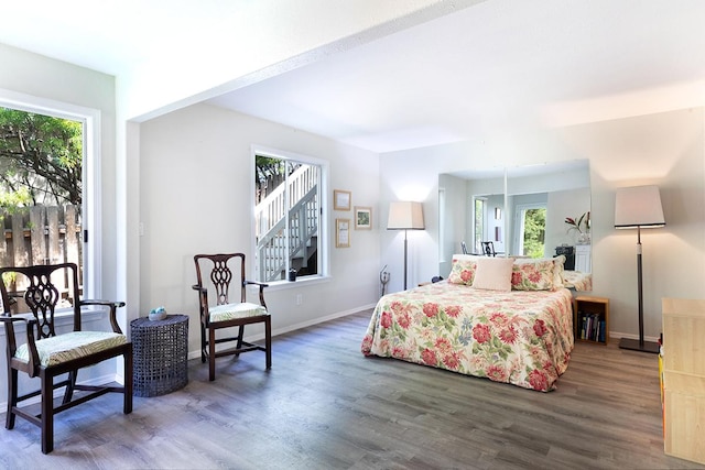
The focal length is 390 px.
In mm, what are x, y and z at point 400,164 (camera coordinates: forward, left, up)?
(5898, -718, 1056)

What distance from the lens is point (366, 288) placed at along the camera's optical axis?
5.85m

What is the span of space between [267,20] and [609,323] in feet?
14.6

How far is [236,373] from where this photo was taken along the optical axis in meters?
3.23

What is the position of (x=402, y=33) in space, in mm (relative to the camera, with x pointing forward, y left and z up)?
(2443, -311, 1251)

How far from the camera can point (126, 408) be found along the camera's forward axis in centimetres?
253

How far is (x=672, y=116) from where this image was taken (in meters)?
3.94

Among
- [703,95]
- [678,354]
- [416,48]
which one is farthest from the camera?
[703,95]

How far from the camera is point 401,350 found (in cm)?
353

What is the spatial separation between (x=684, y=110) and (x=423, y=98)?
104 inches

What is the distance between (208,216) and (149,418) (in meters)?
1.90

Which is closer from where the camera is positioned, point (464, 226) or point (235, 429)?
point (235, 429)

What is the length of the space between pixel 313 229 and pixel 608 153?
3594 mm

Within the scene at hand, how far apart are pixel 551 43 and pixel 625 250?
271cm

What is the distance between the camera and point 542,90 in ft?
11.2

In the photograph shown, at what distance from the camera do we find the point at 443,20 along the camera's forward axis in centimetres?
228

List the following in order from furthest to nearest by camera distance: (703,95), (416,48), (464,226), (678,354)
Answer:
1. (464,226)
2. (703,95)
3. (416,48)
4. (678,354)

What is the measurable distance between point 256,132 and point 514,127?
2965mm

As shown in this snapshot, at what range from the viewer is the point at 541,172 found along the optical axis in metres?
4.69

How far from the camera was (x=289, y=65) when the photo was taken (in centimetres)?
210

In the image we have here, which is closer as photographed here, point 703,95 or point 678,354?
point 678,354

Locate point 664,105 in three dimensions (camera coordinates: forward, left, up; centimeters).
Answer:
(380, -301, 125)

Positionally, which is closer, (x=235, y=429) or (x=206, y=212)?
(x=235, y=429)
